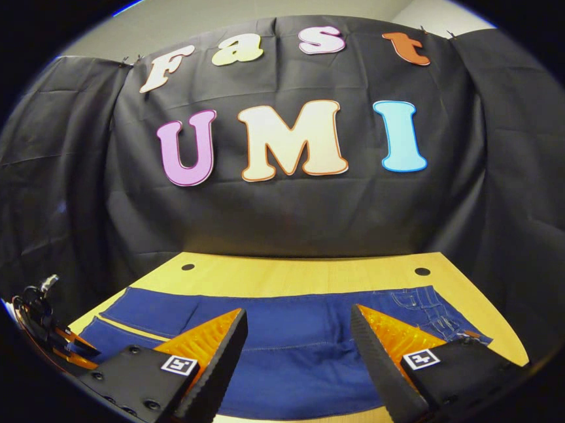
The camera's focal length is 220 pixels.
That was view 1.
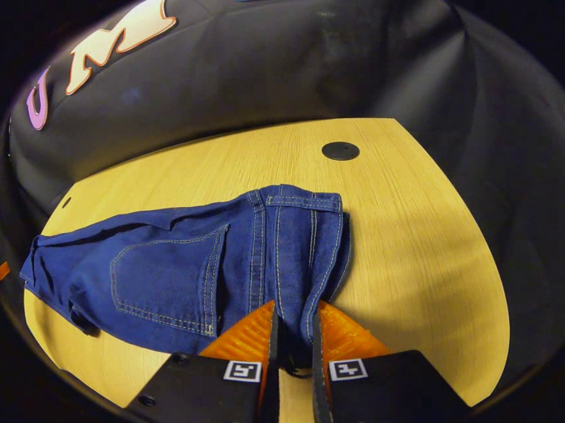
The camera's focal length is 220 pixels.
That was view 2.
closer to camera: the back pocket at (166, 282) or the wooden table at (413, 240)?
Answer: back pocket
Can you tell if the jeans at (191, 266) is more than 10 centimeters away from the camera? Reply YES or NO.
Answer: YES
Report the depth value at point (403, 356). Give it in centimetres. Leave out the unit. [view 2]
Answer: 5.3
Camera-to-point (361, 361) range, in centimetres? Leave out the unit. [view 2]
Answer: 5.8
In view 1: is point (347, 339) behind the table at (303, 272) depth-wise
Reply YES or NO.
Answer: NO
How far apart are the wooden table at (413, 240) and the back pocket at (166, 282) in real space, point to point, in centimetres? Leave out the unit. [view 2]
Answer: 23.5
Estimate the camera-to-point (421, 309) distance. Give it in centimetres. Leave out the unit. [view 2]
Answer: 12.8
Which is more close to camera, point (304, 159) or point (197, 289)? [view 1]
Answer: point (197, 289)
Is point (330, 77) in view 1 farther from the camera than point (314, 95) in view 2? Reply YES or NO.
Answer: YES
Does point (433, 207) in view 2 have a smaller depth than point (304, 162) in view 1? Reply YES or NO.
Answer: YES
